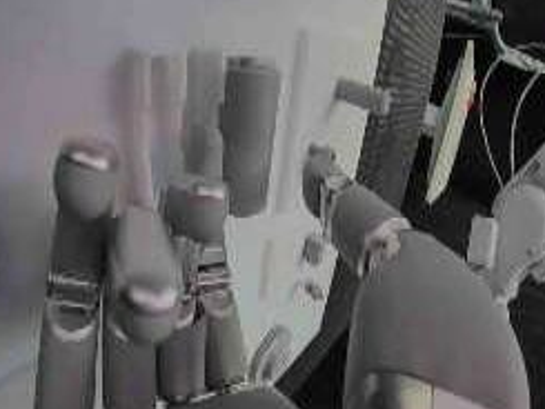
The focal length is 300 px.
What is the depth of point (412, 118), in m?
0.50
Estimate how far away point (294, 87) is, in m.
0.19
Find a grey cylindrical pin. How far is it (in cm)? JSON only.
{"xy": [252, 85], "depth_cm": 12.3}
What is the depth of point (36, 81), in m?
0.08
